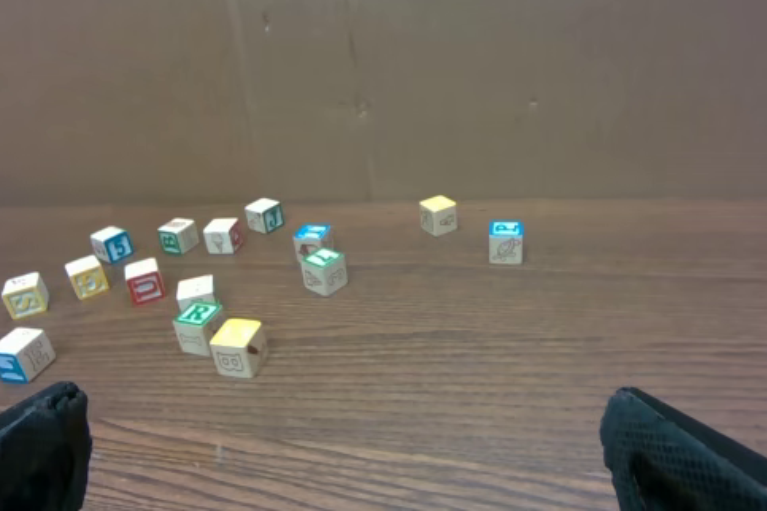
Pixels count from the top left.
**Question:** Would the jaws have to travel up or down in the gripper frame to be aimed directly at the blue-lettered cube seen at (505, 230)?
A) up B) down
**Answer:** B

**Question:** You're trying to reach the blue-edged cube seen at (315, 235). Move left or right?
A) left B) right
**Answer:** A

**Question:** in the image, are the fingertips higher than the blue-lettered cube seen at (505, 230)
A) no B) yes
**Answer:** A

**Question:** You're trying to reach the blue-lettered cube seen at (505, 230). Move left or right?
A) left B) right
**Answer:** B

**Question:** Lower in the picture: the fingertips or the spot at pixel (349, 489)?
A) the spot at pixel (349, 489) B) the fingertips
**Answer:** A

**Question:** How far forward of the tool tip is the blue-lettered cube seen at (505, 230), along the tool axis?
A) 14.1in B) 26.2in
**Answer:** A

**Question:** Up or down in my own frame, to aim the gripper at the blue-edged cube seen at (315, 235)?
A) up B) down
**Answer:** B

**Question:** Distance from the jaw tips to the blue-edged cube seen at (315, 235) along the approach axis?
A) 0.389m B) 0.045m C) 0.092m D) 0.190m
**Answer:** A

